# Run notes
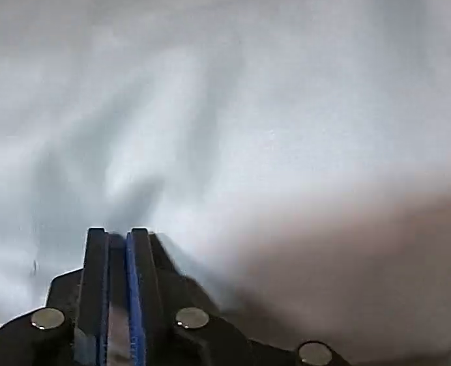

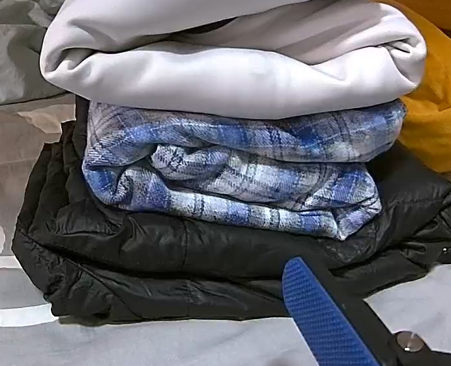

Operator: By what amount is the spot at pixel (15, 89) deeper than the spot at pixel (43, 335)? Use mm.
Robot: I'd say 390 mm.
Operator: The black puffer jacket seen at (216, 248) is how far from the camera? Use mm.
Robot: The depth is 192 mm.
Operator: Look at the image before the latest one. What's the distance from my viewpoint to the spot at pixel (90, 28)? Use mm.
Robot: I'd say 150 mm.
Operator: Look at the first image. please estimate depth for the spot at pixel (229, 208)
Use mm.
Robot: 119 mm.
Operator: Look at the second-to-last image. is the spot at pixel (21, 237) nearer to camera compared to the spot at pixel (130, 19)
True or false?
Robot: true
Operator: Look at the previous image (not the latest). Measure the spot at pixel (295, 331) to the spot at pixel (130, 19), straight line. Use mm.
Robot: ~130 mm
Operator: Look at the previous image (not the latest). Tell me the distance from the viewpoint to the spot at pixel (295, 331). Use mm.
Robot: It's about 113 mm away.
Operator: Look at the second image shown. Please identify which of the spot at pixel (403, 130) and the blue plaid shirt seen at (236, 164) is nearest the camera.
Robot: That would be the blue plaid shirt seen at (236, 164).
